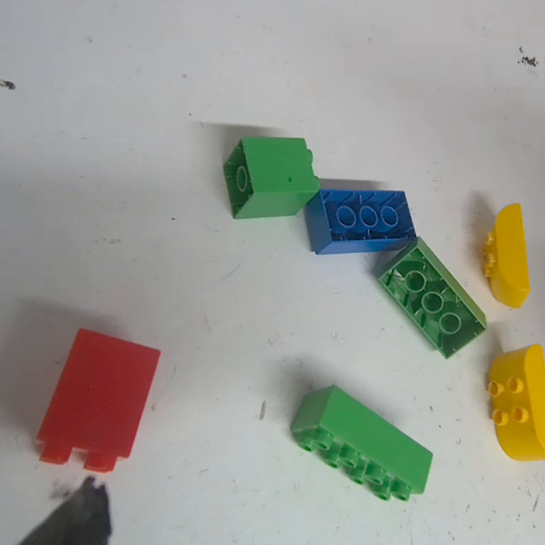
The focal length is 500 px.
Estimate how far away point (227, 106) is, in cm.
30.2
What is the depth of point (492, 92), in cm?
46.3
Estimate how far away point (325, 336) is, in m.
0.278
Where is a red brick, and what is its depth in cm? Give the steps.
Pixel: (100, 398)
Opposite edges: (54, 391), (141, 418)
Size in the image = √((141 − 54)² + (418 − 391)²) = 91 px
Physical size ≈ 3.2 cm
Depth = focal length × physical size ÷ size in the image = 500 × 3.2 ÷ 91 = 17.6 cm
